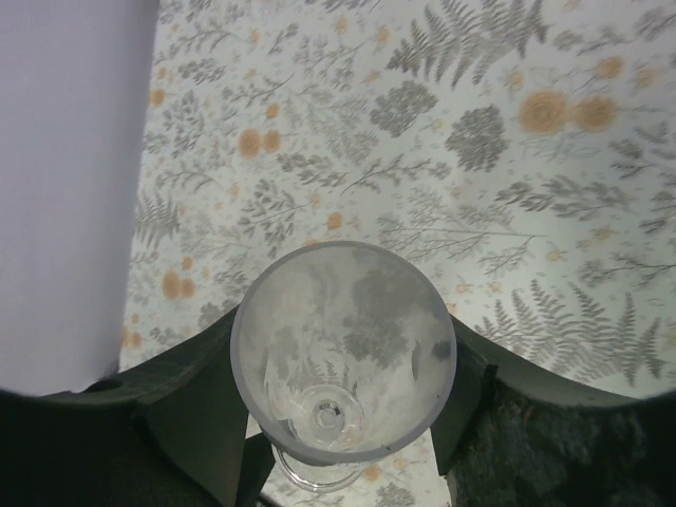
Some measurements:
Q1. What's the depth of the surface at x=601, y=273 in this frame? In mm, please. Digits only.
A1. 348

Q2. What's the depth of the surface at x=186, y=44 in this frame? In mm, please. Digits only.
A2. 621

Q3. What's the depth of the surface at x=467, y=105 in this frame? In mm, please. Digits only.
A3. 403

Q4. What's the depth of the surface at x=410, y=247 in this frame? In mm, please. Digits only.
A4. 439

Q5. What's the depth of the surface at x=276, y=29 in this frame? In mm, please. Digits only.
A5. 527

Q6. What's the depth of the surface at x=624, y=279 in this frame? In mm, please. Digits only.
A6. 339

